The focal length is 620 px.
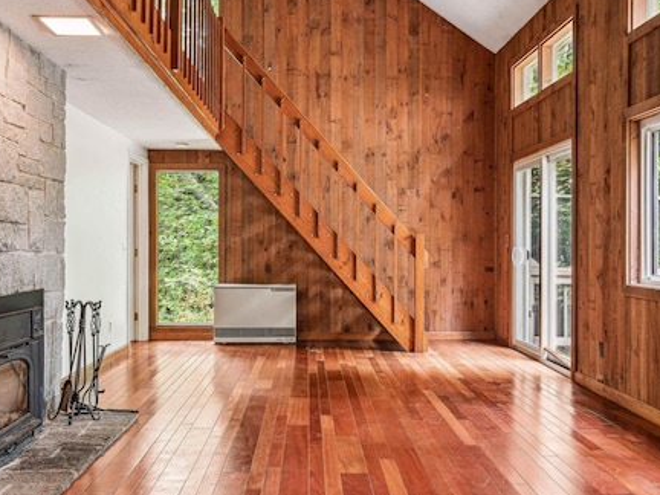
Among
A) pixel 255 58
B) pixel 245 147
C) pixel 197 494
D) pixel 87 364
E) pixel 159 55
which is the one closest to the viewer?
pixel 197 494

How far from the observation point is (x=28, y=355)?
3556mm

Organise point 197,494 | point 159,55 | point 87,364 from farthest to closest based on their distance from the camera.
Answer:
point 87,364 > point 159,55 > point 197,494

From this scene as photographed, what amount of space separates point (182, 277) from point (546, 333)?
4.16 m

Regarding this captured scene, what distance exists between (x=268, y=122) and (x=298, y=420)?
14.1 ft

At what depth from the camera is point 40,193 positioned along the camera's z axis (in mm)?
3822

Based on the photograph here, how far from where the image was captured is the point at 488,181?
7.64 metres

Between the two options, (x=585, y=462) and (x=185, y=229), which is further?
(x=185, y=229)

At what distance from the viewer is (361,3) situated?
7492 mm

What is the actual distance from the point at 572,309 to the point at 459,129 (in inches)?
117

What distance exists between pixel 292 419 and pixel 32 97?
8.37 feet

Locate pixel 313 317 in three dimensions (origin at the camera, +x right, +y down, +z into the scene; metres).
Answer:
(-0.19, 0.84, 7.52)

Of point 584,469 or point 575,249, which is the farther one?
point 575,249

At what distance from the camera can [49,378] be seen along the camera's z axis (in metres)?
3.97

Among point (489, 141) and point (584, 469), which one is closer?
point (584, 469)

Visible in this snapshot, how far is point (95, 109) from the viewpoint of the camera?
5122 mm

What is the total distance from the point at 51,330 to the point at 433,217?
4.82 metres

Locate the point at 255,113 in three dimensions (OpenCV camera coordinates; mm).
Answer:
(-886, -1599, 7456)

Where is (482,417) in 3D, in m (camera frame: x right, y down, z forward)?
(1.02, 1.14, 4.21)

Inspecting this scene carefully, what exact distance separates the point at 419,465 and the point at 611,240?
2551 millimetres

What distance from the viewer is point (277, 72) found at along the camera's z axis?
749cm

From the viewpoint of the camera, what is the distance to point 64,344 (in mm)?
4902

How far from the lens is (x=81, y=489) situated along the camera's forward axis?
2.94m
